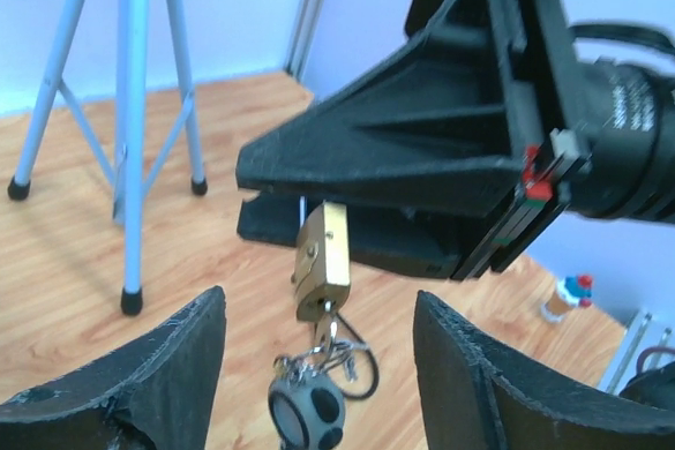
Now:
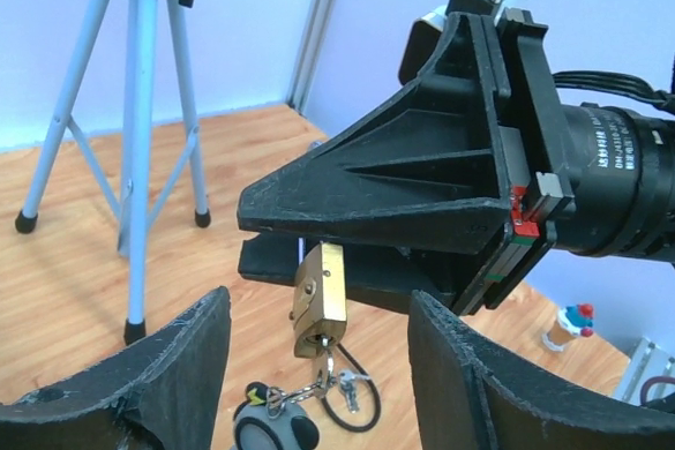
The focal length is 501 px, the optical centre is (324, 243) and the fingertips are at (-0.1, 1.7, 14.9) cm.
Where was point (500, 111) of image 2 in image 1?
[513, 65]
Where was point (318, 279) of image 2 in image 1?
[321, 242]
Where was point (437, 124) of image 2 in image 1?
[447, 78]
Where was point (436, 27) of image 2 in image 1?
out of view
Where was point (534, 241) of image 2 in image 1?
[546, 203]
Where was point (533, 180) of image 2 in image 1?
[547, 139]
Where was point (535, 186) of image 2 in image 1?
[549, 145]
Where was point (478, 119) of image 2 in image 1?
[490, 74]
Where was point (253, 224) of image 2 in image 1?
[252, 183]
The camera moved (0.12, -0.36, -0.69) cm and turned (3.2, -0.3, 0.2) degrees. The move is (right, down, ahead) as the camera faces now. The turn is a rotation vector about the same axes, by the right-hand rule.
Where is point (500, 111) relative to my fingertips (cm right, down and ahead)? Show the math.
Match in image 1: (513, 65)
Lens distortion: small
Without the rotation = (513, 65) rotated by (-3.2, 0.3, -0.2) degrees = (512, 95)
Parallax in y = 95 - 111 = -16 px
Pixels from centre = 95 - 243 = -148 px
Depth = (focal length · move down - pixels from centre · move ahead) / parallax = (501 · (-0.36) - (-148) · (-0.69)) / (-16) = (-180.36 - 102.12) / (-16) = -282.48 / (-16) = 17.7 cm
Right of the camera = (x - centre x) · depth / focal length = (500 - 324) · 17.7 / 501 = 6.2 cm
Down from the camera = (y - centre y) · depth / focal length = (111 - 243) · 17.7 / 501 = -4.7 cm
From the fingertips = (right, down, depth) - fingertips = (6.2, -4.7, 17.7) - (-0.1, 1.7, 14.9) = (6.3, -6.4, 2.8) cm
Between the fingers? no
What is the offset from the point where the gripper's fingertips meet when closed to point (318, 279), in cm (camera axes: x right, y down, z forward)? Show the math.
Match in image 1: (321, 242)
Lens distortion: small, but there's too little parallax to triangulate reliably
Depth by eye ≈ 14.8 cm
Right of the camera = (x - centre x) · depth / focal length = (318 - 324) · 14.8 / 501 = -0.2 cm
Down from the camera = (y - centre y) · depth / focal length = (279 - 243) · 14.8 / 501 = 1.1 cm
From the fingertips = (right, down, depth) - fingertips = (-0.2, 1.1, 14.8) - (-0.1, 1.7, 14.9) = (-0.1, -0.6, -0.1) cm
Between the fingers? yes
